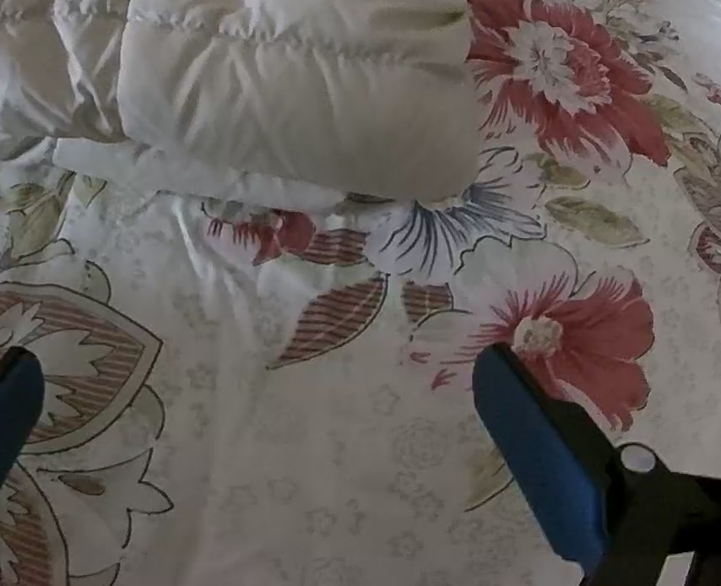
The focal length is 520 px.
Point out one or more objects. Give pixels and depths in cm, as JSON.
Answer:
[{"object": "bedspread", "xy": [621, 347], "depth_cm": 16.2}]

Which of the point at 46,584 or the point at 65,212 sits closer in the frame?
the point at 46,584

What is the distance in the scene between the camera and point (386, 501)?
0.132 m

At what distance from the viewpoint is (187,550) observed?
11.8 centimetres

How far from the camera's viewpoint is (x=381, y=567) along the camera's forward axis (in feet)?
0.408

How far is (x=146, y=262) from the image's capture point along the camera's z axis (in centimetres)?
14.8

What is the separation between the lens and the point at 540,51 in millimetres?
222

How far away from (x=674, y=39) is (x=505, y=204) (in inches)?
8.33

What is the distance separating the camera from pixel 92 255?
146 millimetres

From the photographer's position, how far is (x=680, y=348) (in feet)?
0.540

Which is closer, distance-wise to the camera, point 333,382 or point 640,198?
point 333,382

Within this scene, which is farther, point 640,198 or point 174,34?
point 640,198

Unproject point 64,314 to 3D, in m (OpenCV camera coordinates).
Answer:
(-0.087, 0.009, 0.137)

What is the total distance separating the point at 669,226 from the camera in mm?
188

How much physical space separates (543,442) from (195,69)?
10.6 cm

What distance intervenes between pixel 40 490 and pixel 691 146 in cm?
29.8

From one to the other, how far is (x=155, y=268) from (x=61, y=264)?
0.104ft

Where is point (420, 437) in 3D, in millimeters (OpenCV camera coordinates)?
(17, 40, 141)
